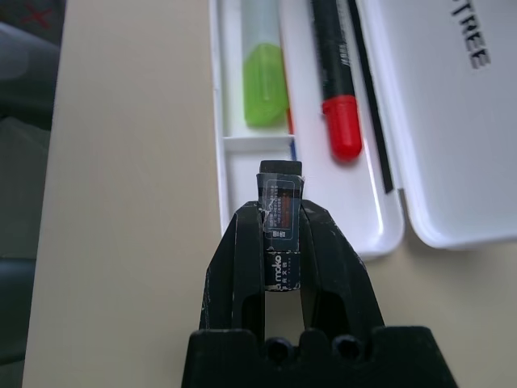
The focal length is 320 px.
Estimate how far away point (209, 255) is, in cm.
14.9
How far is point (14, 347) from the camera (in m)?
0.271
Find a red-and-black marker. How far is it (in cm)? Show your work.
Pixel: (340, 105)
Edge pixels: (321, 81), (351, 78)
Span in the image = sqrt((351 - 321)**2 + (81 - 78)**2) = 30 px
Real span ~ 1.6 cm
Depth = focal length * real span / span in the image = 320 * 1.6 / 30 = 17.1 cm
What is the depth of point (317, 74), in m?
0.179
